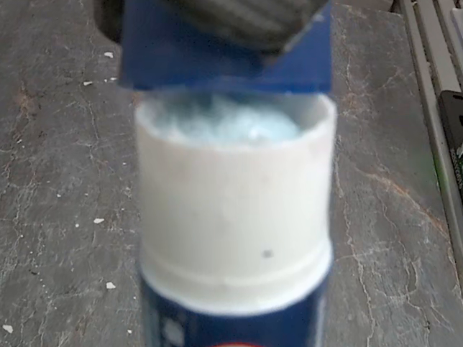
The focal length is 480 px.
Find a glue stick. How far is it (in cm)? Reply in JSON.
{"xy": [234, 159], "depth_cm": 4.8}
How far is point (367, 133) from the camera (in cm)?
44.2
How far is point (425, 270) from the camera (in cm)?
34.5
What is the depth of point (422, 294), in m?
0.331
